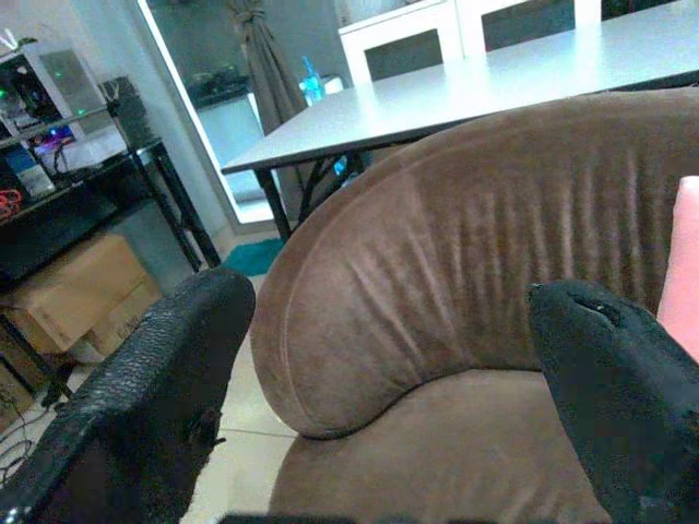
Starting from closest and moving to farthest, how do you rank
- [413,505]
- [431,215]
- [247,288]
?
1. [247,288]
2. [413,505]
3. [431,215]

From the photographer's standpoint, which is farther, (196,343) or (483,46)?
(483,46)

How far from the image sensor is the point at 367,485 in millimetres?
580

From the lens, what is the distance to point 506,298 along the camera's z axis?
0.647 meters

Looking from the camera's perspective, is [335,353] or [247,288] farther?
[335,353]

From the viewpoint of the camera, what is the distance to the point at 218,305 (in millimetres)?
84

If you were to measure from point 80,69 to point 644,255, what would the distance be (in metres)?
1.836

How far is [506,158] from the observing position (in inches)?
24.86

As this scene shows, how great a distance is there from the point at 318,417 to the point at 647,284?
0.471 metres

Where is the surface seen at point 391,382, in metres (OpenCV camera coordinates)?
(0.055, 0.187, 0.690)

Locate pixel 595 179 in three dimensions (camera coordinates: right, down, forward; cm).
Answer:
(31.0, -10.8, 57.3)

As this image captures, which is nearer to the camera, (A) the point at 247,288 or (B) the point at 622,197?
(A) the point at 247,288

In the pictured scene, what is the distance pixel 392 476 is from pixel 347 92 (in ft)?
3.541

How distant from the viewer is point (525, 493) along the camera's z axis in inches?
20.18

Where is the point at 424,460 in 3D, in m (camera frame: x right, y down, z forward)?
(0.090, 0.263, 0.588)

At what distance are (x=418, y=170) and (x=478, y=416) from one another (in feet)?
1.222

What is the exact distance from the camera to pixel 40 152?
5.358 ft

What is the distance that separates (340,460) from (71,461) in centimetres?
63.0

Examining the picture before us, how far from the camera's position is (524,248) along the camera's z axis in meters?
0.621

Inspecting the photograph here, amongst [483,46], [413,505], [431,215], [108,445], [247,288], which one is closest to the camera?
[108,445]

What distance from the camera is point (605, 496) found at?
0.078m

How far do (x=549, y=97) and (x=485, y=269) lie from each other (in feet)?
0.994

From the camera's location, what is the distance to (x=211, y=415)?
78 mm
